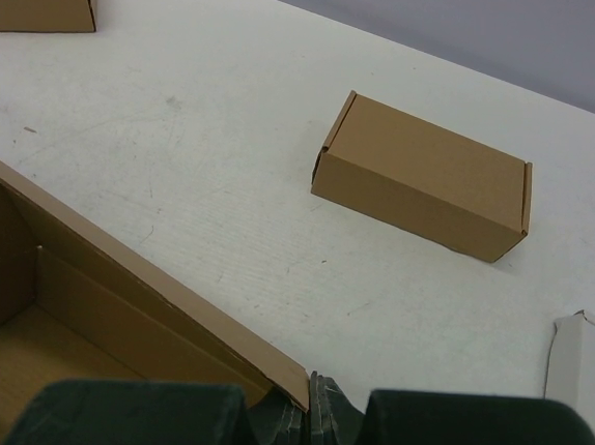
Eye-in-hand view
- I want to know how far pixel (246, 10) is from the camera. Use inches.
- I'd say 21.1 in.
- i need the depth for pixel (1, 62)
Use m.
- Looks like 0.409 m.
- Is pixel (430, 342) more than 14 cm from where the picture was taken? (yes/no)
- yes
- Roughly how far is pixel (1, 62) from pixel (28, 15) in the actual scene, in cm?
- I get 6.0 cm.
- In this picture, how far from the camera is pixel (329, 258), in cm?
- Its depth is about 33.6 cm.
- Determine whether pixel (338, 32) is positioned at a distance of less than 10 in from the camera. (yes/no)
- no
